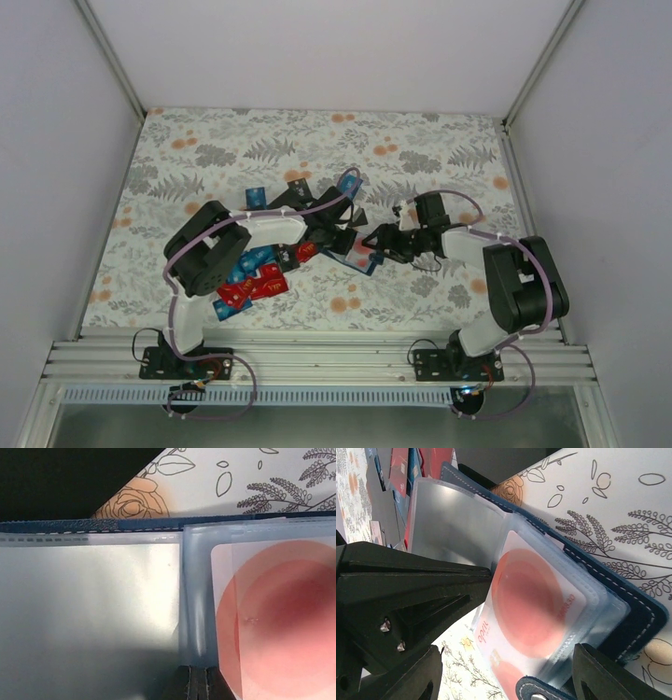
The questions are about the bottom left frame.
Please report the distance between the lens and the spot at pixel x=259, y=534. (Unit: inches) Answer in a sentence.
From the viewpoint of this photo, the spot at pixel x=259, y=534 is 3.6 in away.
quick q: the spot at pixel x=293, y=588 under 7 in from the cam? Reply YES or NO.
YES
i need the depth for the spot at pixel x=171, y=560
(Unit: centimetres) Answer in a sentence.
Relative to the camera, the spot at pixel x=171, y=560 sits at a depth of 9.3 cm.
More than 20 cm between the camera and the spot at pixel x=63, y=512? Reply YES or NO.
NO
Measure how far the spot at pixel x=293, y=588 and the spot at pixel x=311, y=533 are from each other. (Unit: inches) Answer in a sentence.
A string stretched from the spot at pixel x=293, y=588 to the spot at pixel x=311, y=533 would measure 0.7 in.
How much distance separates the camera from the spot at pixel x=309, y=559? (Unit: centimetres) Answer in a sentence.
Measured from the camera, the spot at pixel x=309, y=559 is 9.4 cm away.
